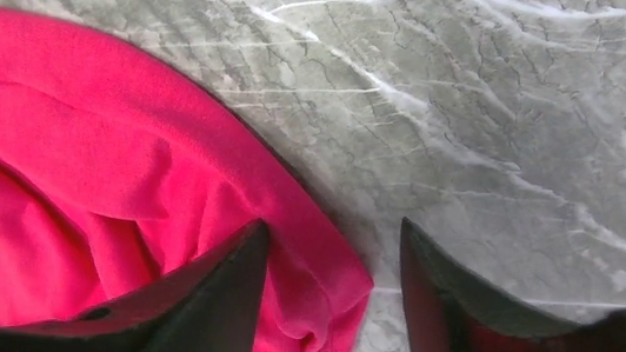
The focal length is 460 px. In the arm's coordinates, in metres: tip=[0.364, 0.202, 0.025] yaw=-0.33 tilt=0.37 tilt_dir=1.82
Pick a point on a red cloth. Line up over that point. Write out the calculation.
Red cloth: pixel (107, 172)
Where the gripper would land: (332, 228)
Gap right in the image ~ -0.073 m
Gap up in the image ~ 0.016 m
Image right, in the arm's axes = (cos(yaw), sin(yaw)) = (cos(-0.33), sin(-0.33)) = (0.946, -0.324)
Image up, in the arm's axes = (-sin(yaw), cos(yaw)) = (0.324, 0.946)
Move = gap right * image right + gap up * image up = -0.073 * (0.946, -0.324) + 0.016 * (0.324, 0.946) = (-0.064, 0.039) m
Target = tip + move = (0.364, 0.202) + (-0.064, 0.039) = (0.300, 0.241) m
Distance to move = sqrt((-0.064)**2 + 0.039**2) = 0.075 m
Lined up before moving (within 0.02 m)? 0.075 >= 0.02, so no
